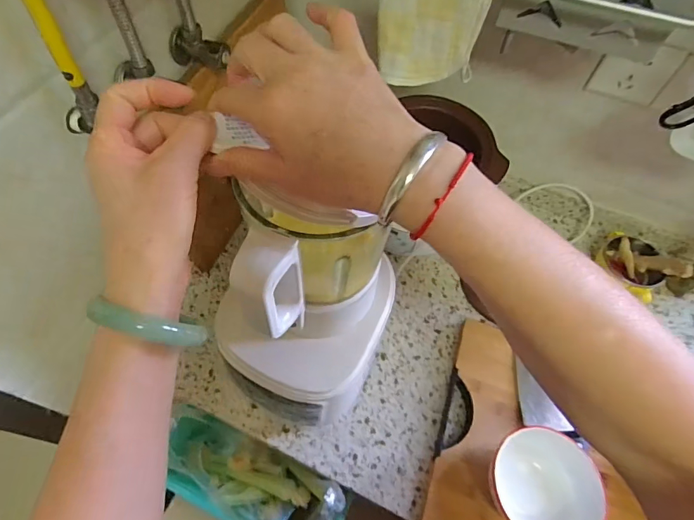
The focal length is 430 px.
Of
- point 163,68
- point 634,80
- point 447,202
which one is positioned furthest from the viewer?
point 634,80

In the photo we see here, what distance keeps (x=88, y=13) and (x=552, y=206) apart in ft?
2.56

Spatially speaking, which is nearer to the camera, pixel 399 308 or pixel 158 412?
pixel 158 412

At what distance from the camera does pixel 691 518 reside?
22.4cm

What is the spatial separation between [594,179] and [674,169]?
10.8cm

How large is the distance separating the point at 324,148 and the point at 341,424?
0.51 metres

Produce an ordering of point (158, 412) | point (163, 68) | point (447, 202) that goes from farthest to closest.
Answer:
1. point (163, 68)
2. point (158, 412)
3. point (447, 202)

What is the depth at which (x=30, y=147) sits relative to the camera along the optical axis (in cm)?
39.7

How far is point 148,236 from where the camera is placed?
0.699 feet

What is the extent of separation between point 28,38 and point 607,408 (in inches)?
19.97

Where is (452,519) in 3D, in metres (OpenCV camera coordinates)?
(0.129, 0.321, 0.570)

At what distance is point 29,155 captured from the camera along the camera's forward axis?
39.9 cm

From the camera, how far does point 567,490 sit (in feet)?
1.77

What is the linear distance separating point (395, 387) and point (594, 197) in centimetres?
49.4

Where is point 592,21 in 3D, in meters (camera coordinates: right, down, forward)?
(0.260, -0.255, 0.451)

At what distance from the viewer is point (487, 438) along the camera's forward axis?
601 mm

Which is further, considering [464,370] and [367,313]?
[464,370]

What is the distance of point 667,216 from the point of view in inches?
29.92

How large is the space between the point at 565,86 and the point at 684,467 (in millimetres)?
570

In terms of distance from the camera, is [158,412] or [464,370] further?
[464,370]

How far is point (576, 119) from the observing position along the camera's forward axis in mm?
677

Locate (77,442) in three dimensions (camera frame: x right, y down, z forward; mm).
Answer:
(-145, 97, 230)

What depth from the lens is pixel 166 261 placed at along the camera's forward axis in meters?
0.22
